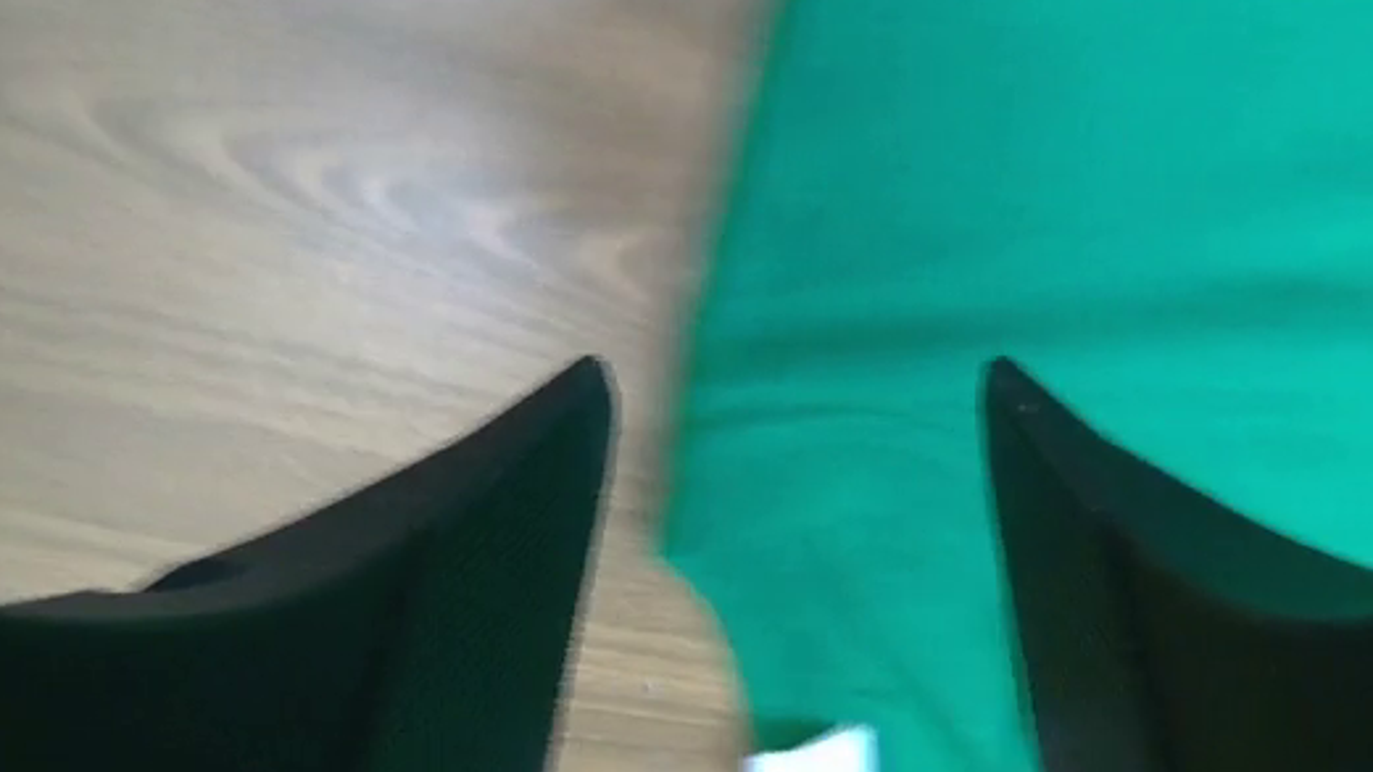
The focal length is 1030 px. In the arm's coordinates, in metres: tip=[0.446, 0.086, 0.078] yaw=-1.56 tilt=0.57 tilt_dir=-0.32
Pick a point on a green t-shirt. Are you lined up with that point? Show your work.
Green t-shirt: pixel (1216, 77)
Going straight down, the gripper lands at: (741, 221)
Offset right in the image ≈ 0.101 m
Offset up in the image ≈ 0.025 m
Image right, in the arm's axes = (cos(yaw), sin(yaw)) = (cos(-1.56), sin(-1.56)) = (0.011, -1.000)
Image up, in the arm's axes = (-sin(yaw), cos(yaw)) = (1.000, 0.011)
Move = offset right × image right + offset up × image up = 0.101 × (0.011, -1.000) + 0.025 × (1.000, 0.011) = (0.026, -0.101) m
Target = tip + move = (0.446, 0.086) + (0.026, -0.101) = (0.472, -0.015) m
Distance to move = √(0.026² + (-0.101)²) = 0.104 m
Lined up (within 0.02 m)? 0.104 ≥ 0.02, so no
